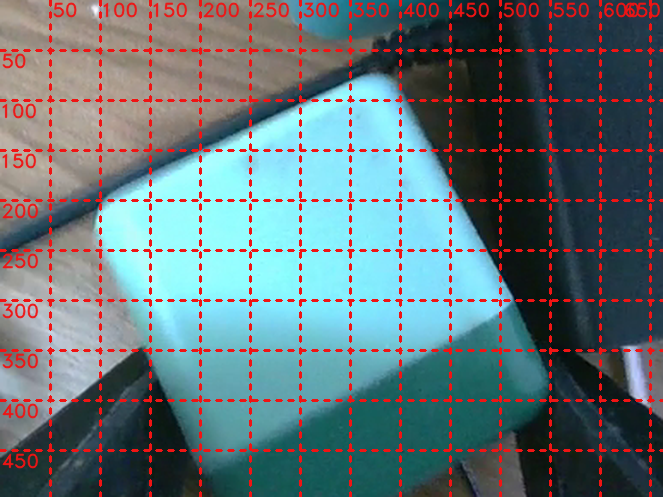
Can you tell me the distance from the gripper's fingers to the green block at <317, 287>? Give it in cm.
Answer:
3 centimeters.
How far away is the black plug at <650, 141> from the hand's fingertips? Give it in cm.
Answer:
5 centimeters.
